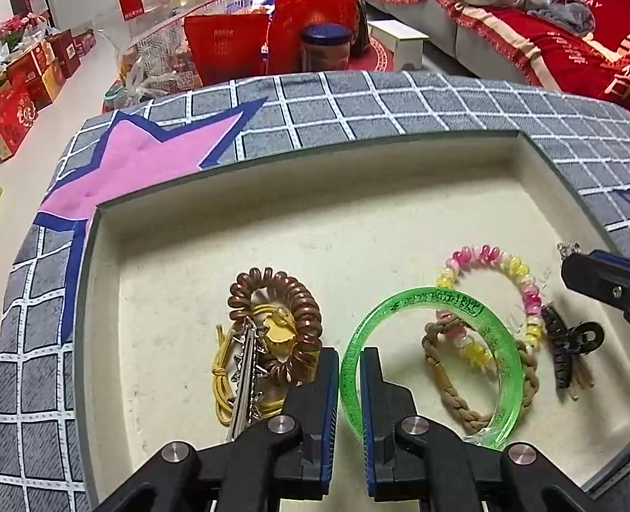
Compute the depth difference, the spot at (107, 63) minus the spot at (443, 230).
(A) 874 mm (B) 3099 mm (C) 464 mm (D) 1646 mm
D
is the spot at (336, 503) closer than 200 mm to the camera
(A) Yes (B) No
A
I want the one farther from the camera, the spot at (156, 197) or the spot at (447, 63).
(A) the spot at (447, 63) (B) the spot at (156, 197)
A
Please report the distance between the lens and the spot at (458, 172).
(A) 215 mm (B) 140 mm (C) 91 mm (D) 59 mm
A
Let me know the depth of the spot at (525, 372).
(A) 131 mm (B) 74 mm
A
